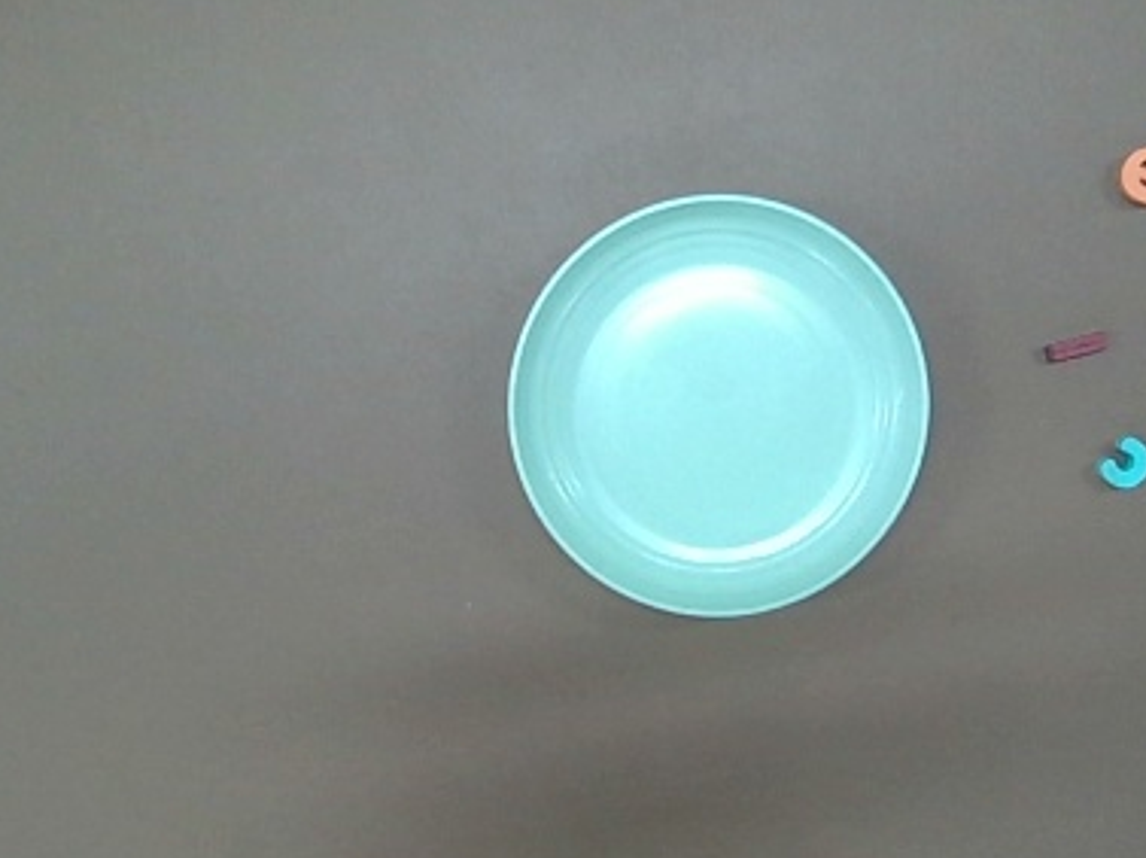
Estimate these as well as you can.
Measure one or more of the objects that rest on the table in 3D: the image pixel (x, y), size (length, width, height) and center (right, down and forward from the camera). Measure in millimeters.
- blue plate: [718, 406], [194, 191, 21], [69, -9, 567] mm

